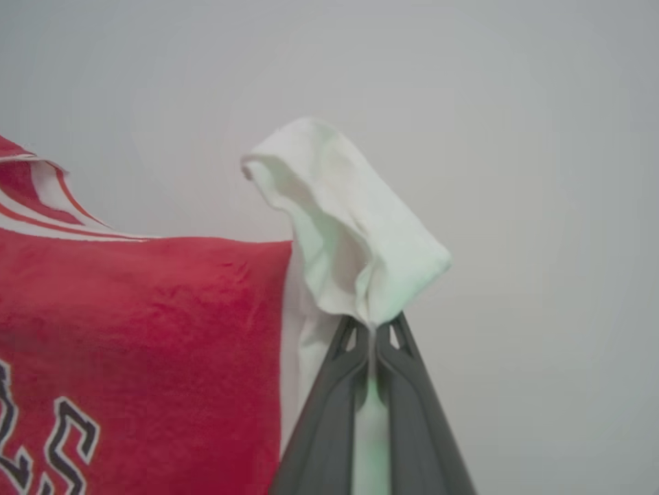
How far off is point 626,386 from whoever took this picture (inches)? 13.0 inches
Who's farther from the camera here, point 139,43 or point 632,195? point 139,43
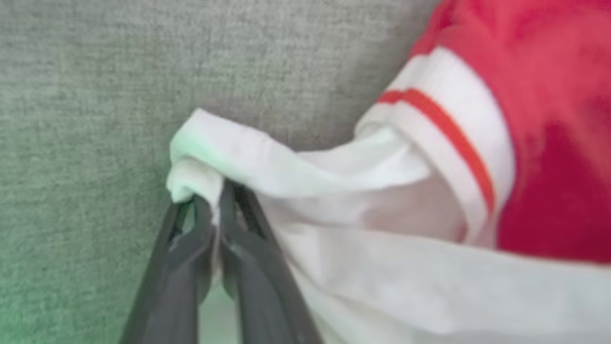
How far off is point 41,201 from whoever took this picture (inches)? 3.2 inches
